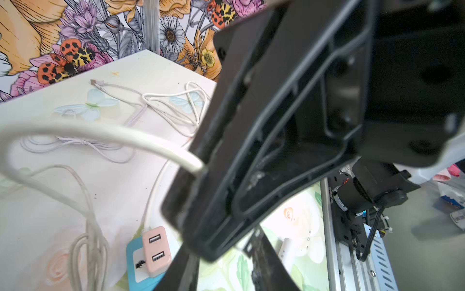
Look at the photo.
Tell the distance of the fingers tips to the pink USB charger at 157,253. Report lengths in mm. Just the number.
138
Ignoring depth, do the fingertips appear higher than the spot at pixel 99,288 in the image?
yes
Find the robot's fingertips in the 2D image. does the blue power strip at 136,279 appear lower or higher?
lower
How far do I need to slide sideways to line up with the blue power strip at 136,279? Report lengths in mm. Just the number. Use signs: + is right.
-111
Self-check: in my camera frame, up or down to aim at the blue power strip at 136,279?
down
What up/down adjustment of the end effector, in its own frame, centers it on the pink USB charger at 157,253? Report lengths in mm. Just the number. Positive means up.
-102
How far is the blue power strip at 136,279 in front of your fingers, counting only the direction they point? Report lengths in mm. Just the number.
44
